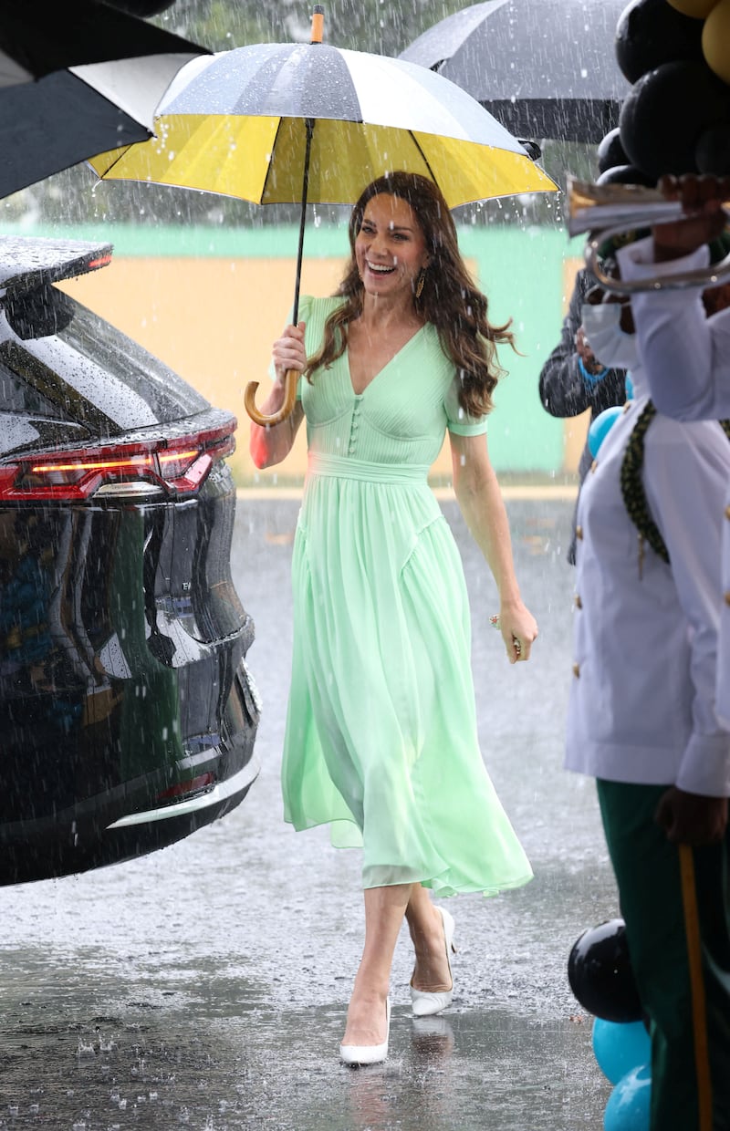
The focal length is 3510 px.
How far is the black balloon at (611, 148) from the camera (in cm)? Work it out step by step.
Edge pixels: (615, 128), (627, 166)
True span ≈ 8.4 cm
Span in the image = √((627 - 615)² + (166 - 128)²) = 40 px
Depth = focal length × true span / span in the image = 3510 × 8.4 / 40 = 737.1 cm
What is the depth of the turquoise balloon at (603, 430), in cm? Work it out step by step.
Edge pixels: (622, 406), (591, 459)
True span ≈ 12.3 cm
Span in the image = √((622 - 591)² + (459 - 406)²) = 61 px
Depth = focal length × true span / span in the image = 3510 × 12.3 / 61 = 707.8 cm
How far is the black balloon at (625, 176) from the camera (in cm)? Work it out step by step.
Edge pixels: (597, 178), (655, 181)
True span ≈ 11.1 cm
Span in the image = √((655 - 597)² + (181 - 178)²) = 58 px
Depth = focal length × true span / span in the image = 3510 × 11.1 / 58 = 671.7 cm
